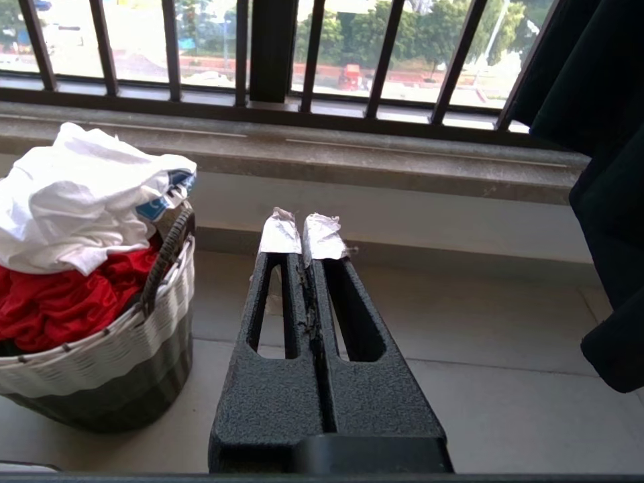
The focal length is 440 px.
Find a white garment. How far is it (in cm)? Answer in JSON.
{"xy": [83, 193], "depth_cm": 47.8}
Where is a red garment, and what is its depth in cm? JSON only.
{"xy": [41, 310], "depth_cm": 48.6}
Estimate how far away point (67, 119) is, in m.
0.902
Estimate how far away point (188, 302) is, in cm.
64.1
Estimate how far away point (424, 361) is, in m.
0.862
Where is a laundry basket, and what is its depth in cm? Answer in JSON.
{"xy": [101, 383], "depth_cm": 56.6}
